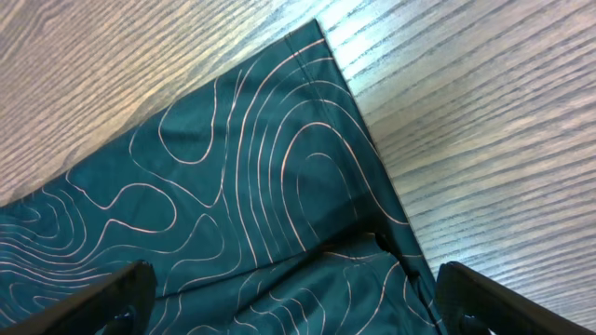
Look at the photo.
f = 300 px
* **approach-axis distance from the gripper tips to the fabric at (237, 194):** 11 centimeters
* **the fabric at (237, 194) side relative to gripper (left/right):** left
